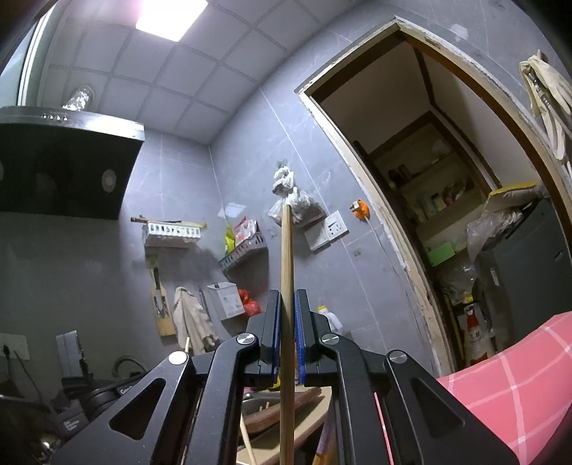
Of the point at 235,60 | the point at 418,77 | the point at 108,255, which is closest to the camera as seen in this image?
the point at 108,255

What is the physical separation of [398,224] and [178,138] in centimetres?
145.4

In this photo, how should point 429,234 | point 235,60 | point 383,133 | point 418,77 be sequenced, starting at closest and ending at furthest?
point 235,60
point 418,77
point 429,234
point 383,133

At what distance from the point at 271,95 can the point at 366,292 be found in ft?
3.758

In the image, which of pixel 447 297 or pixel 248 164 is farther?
pixel 447 297

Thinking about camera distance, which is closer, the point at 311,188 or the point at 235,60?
the point at 311,188

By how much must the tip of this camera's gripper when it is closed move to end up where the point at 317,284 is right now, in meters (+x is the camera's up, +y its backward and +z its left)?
(-0.142, -0.708, -0.129)

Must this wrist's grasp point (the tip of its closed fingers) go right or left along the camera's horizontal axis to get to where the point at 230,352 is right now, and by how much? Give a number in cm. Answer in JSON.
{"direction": "left", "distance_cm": 2.0}

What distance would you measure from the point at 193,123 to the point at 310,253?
1.193 m

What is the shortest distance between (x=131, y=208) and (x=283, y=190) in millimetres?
713

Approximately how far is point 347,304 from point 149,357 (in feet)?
2.490

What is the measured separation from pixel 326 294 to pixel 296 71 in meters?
1.163

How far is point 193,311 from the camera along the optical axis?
80.5 centimetres

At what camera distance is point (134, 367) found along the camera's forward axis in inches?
20.76

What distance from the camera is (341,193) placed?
795 millimetres

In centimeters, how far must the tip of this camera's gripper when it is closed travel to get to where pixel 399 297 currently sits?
64.9

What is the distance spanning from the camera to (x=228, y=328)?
3.013 ft

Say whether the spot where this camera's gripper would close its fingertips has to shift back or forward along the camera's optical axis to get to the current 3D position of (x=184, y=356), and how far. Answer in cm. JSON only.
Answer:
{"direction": "back", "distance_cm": 6.5}

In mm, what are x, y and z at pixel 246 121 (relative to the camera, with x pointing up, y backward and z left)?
(727, -1211, 231)

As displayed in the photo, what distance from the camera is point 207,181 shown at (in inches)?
51.66

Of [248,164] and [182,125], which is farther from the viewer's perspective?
[182,125]

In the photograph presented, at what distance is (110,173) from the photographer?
1.818 feet

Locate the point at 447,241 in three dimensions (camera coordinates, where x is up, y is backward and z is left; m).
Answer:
(-0.024, -1.397, -1.301)

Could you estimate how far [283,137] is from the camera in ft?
3.280

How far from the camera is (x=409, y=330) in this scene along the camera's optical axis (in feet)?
1.947

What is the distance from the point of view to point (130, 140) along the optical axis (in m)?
0.485

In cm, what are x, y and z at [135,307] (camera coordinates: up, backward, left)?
(-26.0, -67.1, 56.6)
